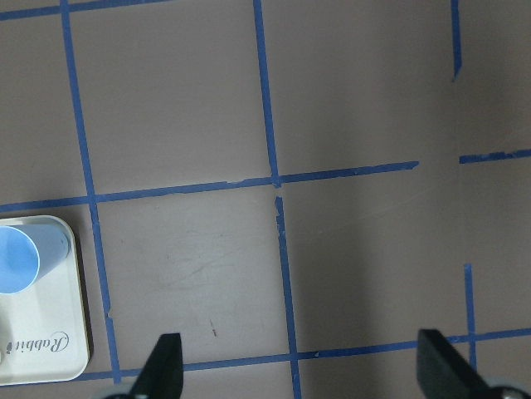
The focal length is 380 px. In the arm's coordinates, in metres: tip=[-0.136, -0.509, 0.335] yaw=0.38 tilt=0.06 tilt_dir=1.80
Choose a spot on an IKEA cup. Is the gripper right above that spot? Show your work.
IKEA cup: pixel (26, 266)
Spot straight below the gripper: (277, 231)
Offset right in the image ≈ -0.298 m
Offset up in the image ≈ -0.029 m
Image right, in the arm's axes = (cos(yaw), sin(yaw)) = (cos(0.38), sin(0.38)) = (0.929, 0.371)
Image up, in the arm's axes = (-sin(yaw), cos(yaw)) = (-0.371, 0.929)
Move = offset right × image right + offset up × image up = -0.298 × (0.929, 0.371) + (-0.029) × (-0.371, 0.929) = (-0.266, -0.137) m
New position = tip + move = (-0.136, -0.509) + (-0.266, -0.137) = (-0.402, -0.646) m
Length of the move = √((-0.266)² + (-0.137)²) = 0.299 m
Lined up (within 0.02 m)? 0.299 ≥ 0.02, so no
